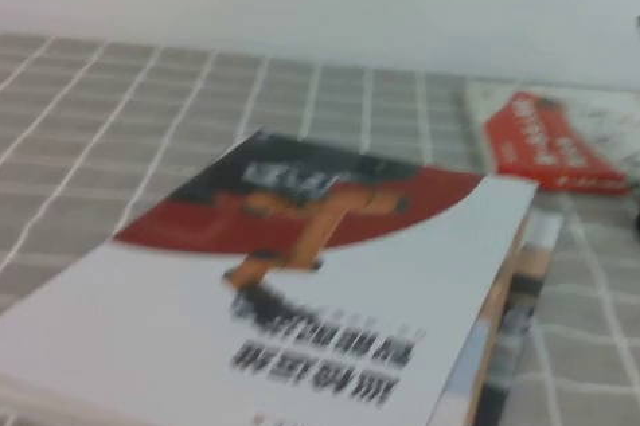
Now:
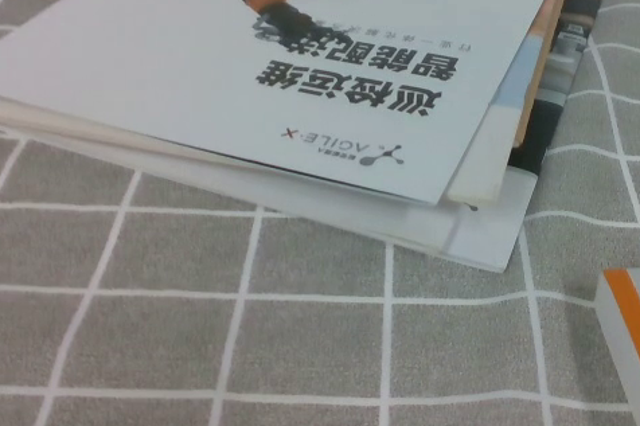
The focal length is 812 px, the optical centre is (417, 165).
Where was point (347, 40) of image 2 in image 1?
[316, 322]
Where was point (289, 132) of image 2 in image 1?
[258, 418]
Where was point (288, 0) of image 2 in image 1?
[264, 279]
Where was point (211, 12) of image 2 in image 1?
[193, 290]
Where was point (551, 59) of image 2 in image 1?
[498, 340]
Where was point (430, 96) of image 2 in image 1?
[389, 382]
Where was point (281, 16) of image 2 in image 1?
[257, 295]
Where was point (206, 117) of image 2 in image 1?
[182, 401]
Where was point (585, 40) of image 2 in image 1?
[529, 320]
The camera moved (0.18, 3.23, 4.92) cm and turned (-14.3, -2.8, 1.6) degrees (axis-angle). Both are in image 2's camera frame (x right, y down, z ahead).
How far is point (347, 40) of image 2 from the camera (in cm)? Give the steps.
Match in image 1: (316, 322)
Lens distortion: small
Without the rotation = (316, 322) rotated by (14.3, 2.8, -1.6) degrees = (359, 119)
Shift in y = 119 − 40 = 79 px
Pixels from centre = 119 − 165 = -46 px
Depth = (focal length × move down − pixels from centre × move ahead) / shift = (812 × 3.23 − (-46) × 4.92) / 79 = (2622.76 − (-226.32)) / 79 = 2849.08 / 79 = 36.1 cm
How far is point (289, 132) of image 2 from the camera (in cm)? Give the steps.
Match in image 1: (258, 418)
Lens distortion: small
Without the rotation = (258, 418) rotated by (14.3, 2.8, -1.6) degrees = (309, 210)
Shift in y = 210 − 132 = 78 px
Pixels from centre = 210 − 165 = 45 px
Depth = (focal length × move down − pixels from centre × move ahead) / shift = (812 × 3.23 − 45 × 4.92) / 78 = (2622.76 − 221.4) / 78 = 2401.36 / 78 = 30.8 cm
